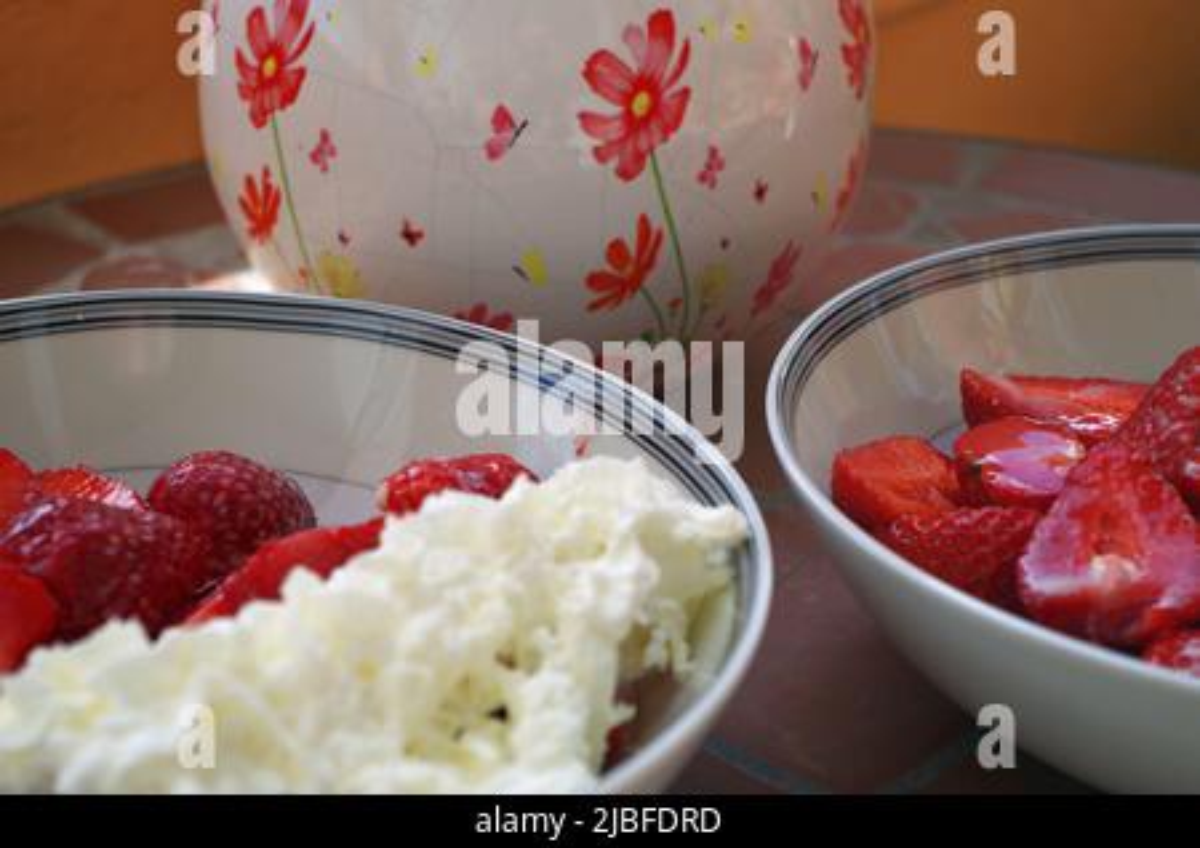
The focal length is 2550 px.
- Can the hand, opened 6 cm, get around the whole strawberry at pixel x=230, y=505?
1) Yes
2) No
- 1
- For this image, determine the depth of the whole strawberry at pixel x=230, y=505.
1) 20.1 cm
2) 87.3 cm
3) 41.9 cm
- 3
